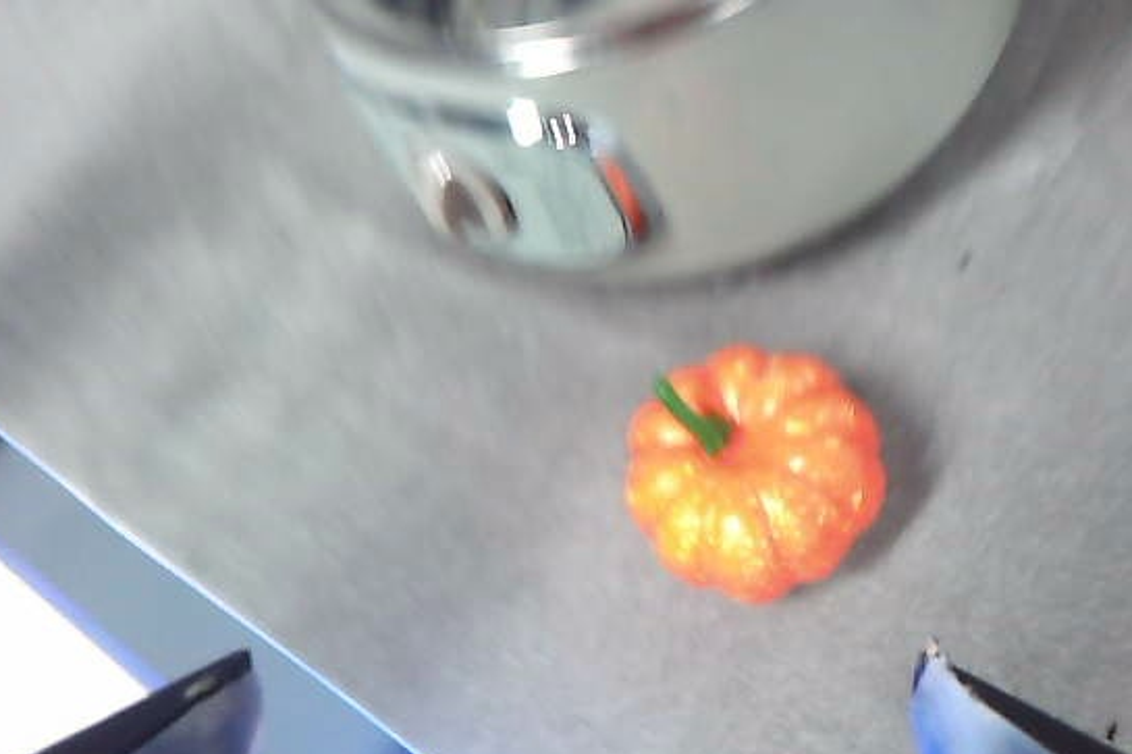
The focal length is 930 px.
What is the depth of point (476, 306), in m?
0.399
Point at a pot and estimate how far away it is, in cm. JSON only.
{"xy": [698, 115], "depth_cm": 26.5}
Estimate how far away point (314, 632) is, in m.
0.373
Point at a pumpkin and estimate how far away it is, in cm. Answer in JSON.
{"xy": [759, 470], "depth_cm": 29.4}
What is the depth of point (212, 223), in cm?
46.5
